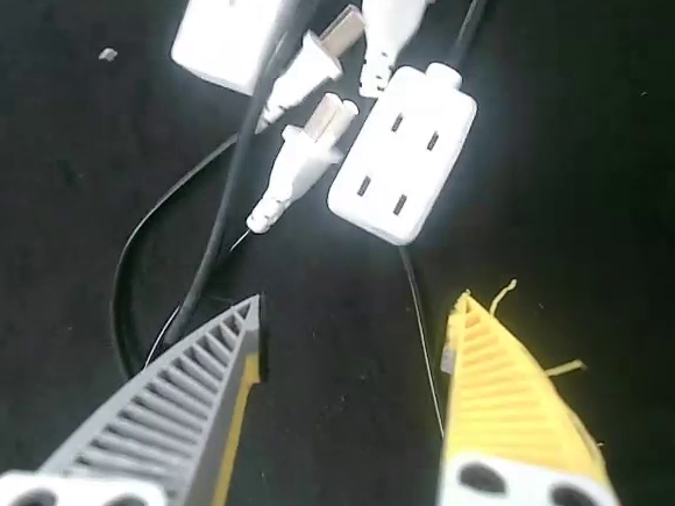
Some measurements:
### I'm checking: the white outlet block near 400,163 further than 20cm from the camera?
no

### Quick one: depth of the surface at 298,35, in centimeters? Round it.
17cm.

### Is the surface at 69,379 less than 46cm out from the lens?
yes

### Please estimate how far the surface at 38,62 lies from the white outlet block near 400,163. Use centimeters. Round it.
About 15cm, straight-line.

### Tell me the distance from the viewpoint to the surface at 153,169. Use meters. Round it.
About 0.19m.

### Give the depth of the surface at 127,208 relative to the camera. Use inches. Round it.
8in from the camera.

